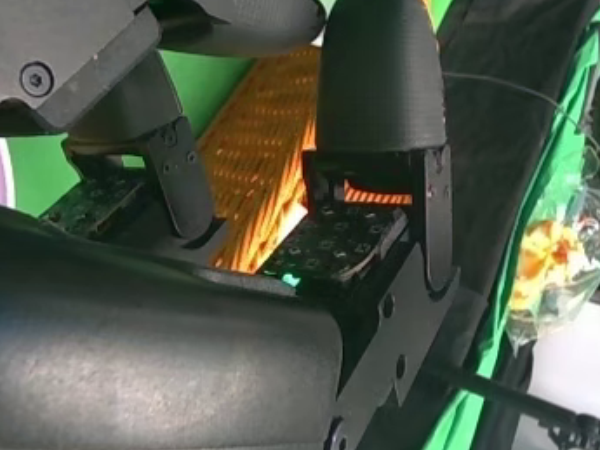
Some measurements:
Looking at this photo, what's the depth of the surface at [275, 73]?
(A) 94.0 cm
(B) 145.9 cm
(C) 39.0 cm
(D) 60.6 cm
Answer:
C
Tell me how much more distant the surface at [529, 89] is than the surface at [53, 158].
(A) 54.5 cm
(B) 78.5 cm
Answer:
B
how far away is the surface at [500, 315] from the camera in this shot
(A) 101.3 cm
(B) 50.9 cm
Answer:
A
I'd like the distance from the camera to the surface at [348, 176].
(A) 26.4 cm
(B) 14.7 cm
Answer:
B
